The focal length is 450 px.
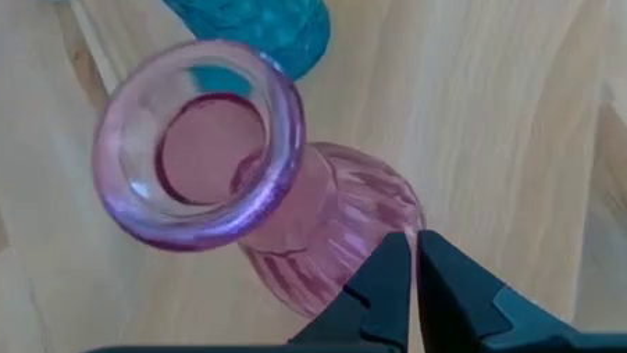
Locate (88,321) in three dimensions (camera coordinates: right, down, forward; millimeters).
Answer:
(-129, 84, 280)

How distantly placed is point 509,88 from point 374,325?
0.181 metres

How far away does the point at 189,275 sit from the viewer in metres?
0.224

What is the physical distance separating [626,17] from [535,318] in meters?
0.266

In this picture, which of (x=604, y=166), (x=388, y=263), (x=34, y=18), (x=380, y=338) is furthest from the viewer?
(x=34, y=18)

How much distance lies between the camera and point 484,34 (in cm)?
21.8

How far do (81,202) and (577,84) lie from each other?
0.294m

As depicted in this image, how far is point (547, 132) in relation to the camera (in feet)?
0.649

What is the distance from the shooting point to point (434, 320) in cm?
8.0

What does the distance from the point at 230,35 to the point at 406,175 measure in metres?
0.099

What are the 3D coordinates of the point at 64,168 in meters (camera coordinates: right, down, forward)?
(-0.159, -0.005, 0.312)

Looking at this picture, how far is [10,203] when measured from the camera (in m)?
0.315

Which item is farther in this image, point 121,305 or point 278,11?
point 121,305

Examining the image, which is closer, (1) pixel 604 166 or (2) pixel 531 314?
(2) pixel 531 314

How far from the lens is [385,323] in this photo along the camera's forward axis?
62mm

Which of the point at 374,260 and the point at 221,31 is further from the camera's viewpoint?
the point at 221,31

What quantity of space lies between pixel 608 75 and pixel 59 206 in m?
0.343

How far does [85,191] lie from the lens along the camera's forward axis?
0.304 meters

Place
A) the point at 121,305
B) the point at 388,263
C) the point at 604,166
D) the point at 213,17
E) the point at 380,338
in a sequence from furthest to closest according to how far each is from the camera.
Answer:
the point at 121,305
the point at 604,166
the point at 213,17
the point at 388,263
the point at 380,338

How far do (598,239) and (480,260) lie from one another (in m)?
0.080

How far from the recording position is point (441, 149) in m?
0.209

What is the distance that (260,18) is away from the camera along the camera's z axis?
187mm

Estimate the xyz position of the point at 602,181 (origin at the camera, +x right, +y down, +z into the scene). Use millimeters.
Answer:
(156, 3, 227)
